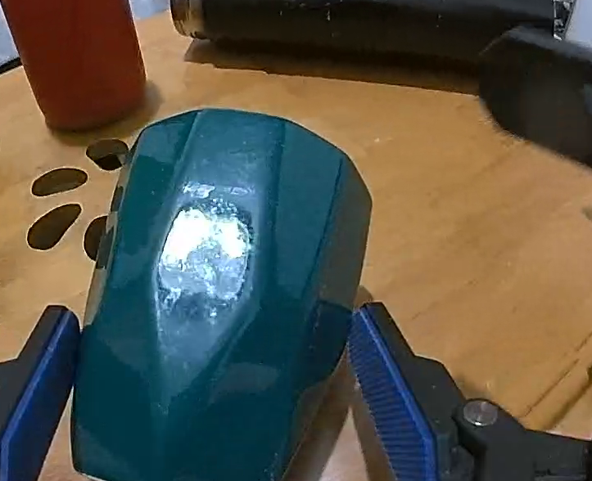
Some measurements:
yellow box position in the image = no yellow box in this image
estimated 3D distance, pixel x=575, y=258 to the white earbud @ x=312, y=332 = not found
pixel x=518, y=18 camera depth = 225 millimetres
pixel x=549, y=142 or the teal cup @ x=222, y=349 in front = pixel x=549, y=142
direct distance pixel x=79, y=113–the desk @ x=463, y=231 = 188 millimetres
